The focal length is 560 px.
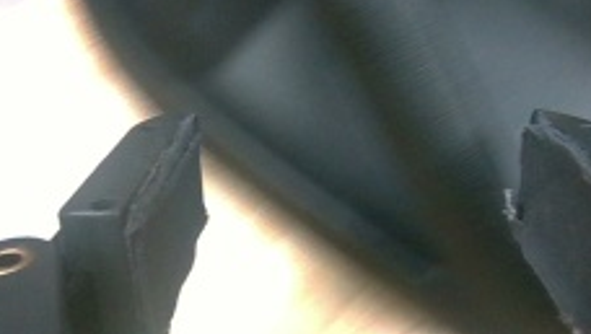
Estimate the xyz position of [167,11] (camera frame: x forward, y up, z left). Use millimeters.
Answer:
(177, 48, 40)

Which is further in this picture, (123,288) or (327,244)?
(327,244)

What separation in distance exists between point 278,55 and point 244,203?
0.047m

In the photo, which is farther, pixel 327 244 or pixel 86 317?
pixel 327 244

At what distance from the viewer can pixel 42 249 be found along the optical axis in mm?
77

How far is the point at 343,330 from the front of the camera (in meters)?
0.160

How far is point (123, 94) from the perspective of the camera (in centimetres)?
17.9

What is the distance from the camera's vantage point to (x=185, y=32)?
0.176m

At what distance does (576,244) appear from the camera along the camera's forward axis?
0.088 m

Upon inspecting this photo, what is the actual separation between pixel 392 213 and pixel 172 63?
0.265 feet

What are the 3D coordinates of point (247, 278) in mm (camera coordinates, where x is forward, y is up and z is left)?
(164, -32, 14)

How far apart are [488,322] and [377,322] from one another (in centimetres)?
3.1

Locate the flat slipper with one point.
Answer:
(423, 115)

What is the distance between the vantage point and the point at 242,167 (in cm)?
17.0

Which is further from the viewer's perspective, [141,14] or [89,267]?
[141,14]

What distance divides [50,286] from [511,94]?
6.00 inches

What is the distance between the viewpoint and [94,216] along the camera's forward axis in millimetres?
73

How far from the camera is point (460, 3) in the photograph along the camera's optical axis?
0.187 metres
